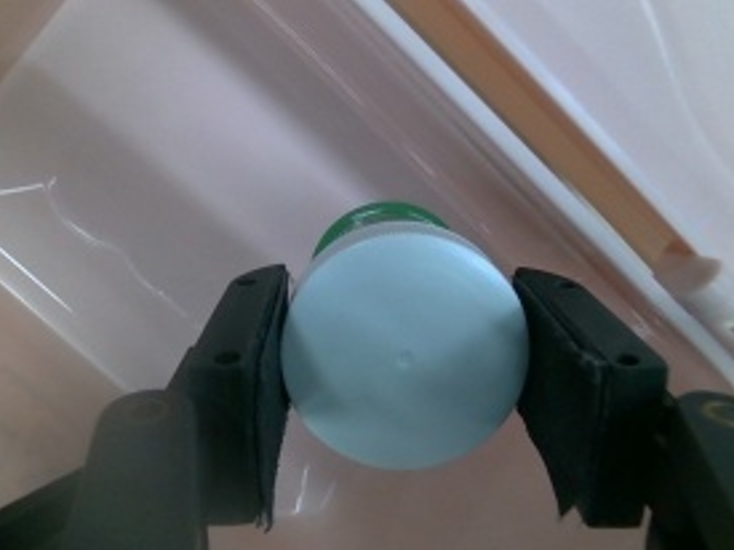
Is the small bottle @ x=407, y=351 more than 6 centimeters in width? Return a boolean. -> False
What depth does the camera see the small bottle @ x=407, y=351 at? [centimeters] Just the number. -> 8.9
